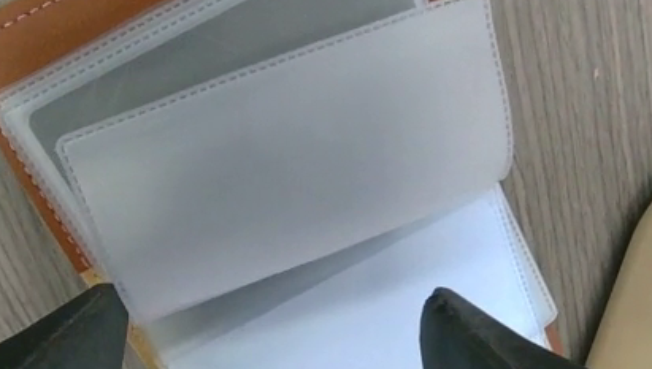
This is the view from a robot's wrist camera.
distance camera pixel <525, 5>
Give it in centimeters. 17.8
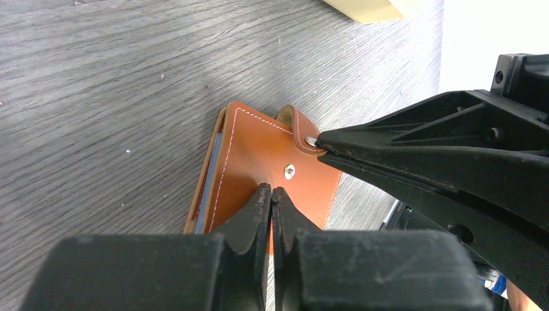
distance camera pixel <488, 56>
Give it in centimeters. 50.4
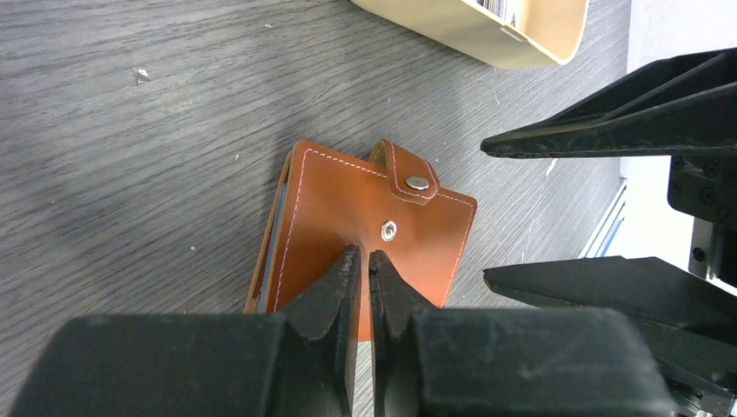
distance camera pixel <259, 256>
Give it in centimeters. 13.2
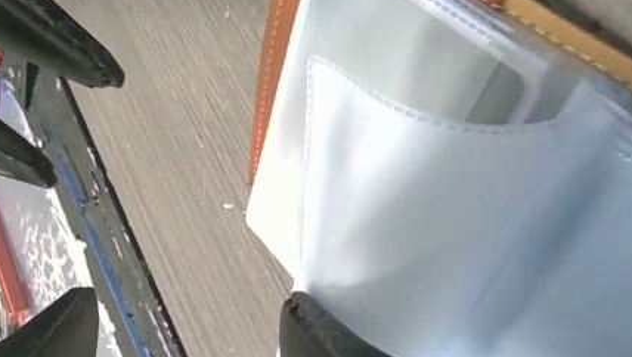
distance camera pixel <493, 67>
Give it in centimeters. 11.9
